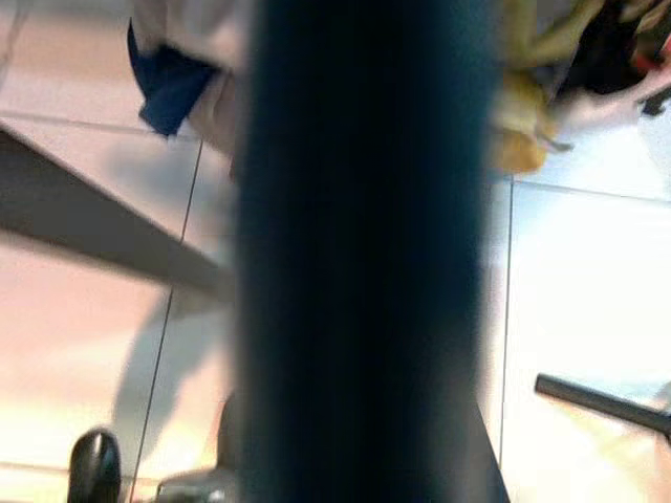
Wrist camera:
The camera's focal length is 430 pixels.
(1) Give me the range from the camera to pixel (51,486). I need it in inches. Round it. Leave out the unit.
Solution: 24
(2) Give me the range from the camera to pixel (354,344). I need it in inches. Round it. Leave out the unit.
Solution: 3
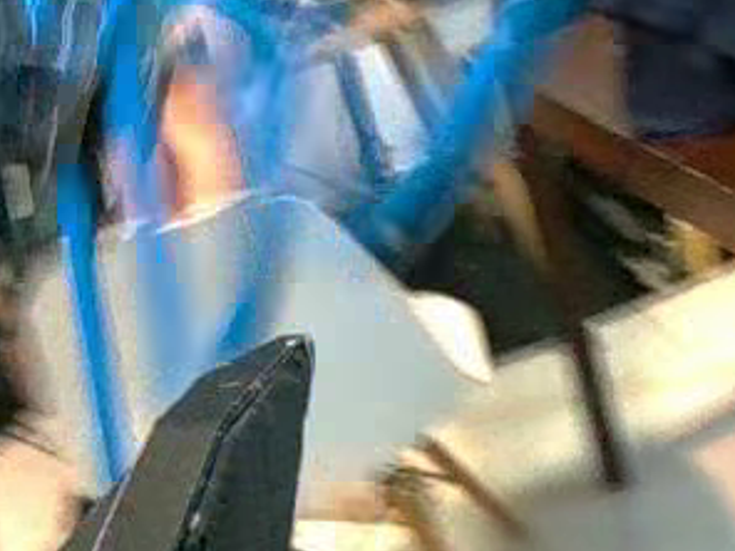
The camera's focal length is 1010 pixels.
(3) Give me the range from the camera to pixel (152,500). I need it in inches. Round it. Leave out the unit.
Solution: 3
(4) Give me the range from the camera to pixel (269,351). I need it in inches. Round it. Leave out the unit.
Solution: 4
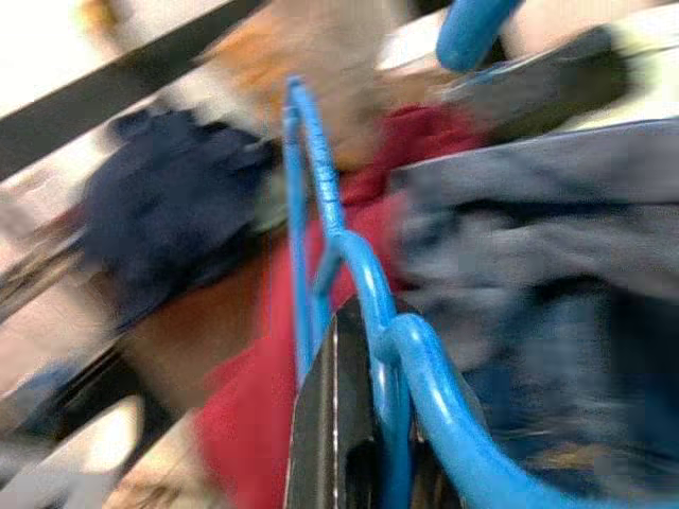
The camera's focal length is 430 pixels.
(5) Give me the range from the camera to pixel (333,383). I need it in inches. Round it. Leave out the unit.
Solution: 3
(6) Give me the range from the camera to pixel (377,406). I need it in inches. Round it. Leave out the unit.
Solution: 3
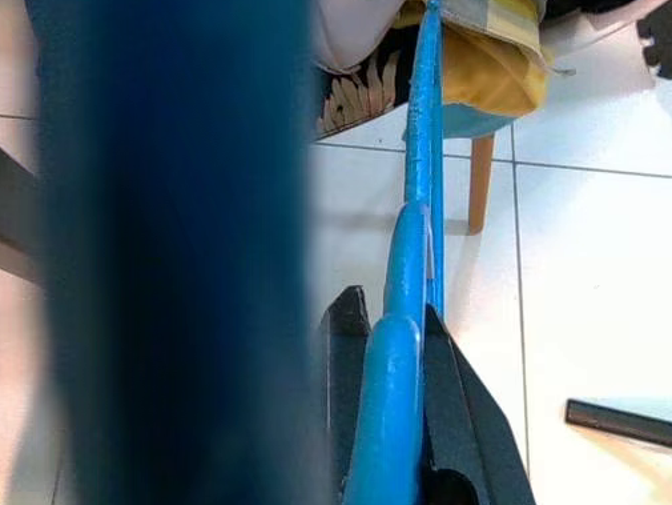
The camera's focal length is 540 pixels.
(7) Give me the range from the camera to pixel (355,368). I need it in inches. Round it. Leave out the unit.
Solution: 3
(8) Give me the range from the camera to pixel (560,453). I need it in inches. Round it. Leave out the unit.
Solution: 25
